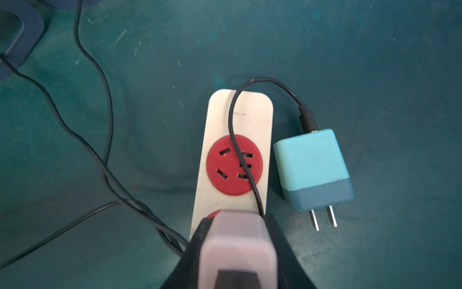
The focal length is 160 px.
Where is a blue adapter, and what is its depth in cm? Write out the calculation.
Location: (312, 170)
Edges: (282, 189), (348, 173)
Size in the image = √((348 - 282)² + (189 - 173)²) = 68 px
Actual size ≈ 4.4 cm
Distance = focal length × actual size / size in the image = 160 × 4.4 / 68 = 10.4 cm
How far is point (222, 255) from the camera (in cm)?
5.8
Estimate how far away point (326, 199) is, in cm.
10.5
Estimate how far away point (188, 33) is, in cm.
15.7
